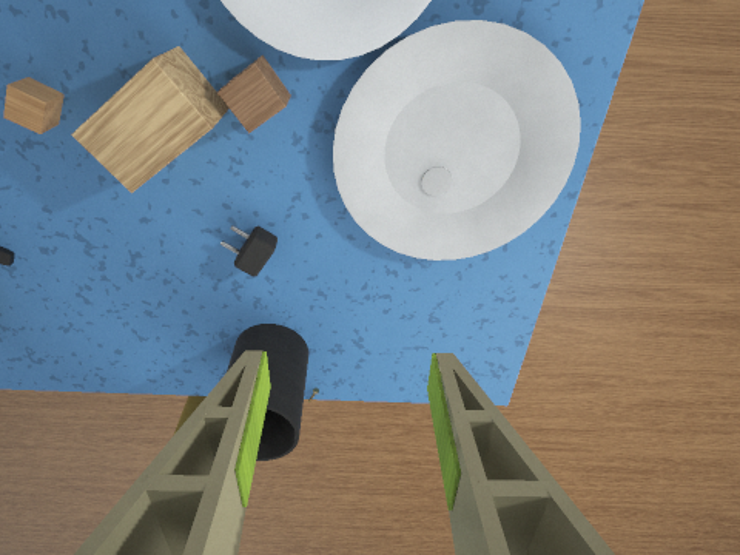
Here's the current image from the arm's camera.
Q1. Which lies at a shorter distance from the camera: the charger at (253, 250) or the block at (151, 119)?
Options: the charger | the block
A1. the block

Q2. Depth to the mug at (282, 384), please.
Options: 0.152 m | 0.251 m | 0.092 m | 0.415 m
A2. 0.415 m

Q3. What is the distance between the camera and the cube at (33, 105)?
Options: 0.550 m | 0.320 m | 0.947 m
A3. 0.320 m

